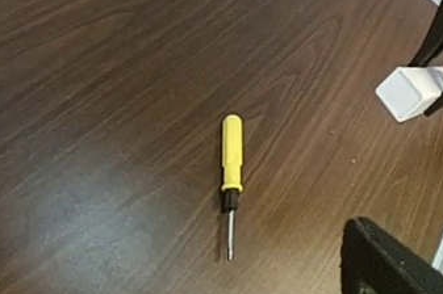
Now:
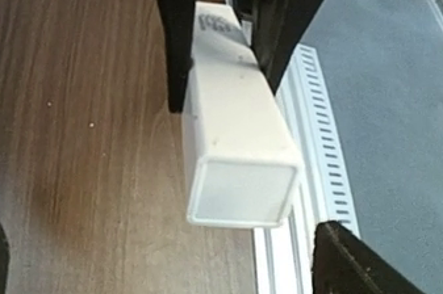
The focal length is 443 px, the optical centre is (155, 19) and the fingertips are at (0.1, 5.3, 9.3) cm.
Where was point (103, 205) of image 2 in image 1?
[335, 218]
